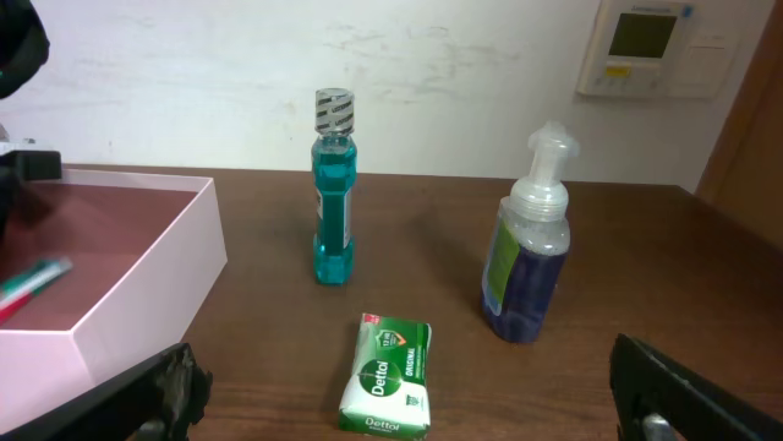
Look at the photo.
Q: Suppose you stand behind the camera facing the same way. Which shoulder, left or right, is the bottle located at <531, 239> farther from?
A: left
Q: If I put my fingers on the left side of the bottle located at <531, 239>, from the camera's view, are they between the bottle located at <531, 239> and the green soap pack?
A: yes
